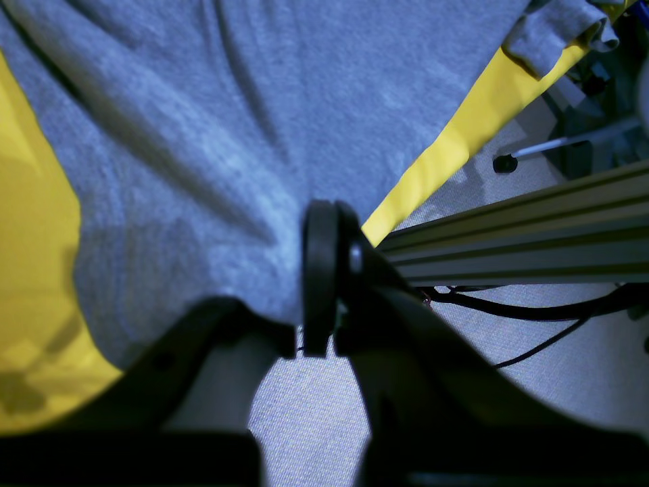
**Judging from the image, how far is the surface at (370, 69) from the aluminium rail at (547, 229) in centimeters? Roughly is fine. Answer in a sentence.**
The actual distance between the surface at (370, 69) and the aluminium rail at (547, 229) is close to 18 centimeters.

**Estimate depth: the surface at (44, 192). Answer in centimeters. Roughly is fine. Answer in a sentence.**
The range from the camera to the surface at (44, 192) is 18 centimeters.

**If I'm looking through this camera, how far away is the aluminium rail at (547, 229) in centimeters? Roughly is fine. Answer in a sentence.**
Along the camera's viewing axis, the aluminium rail at (547, 229) is 28 centimeters out.

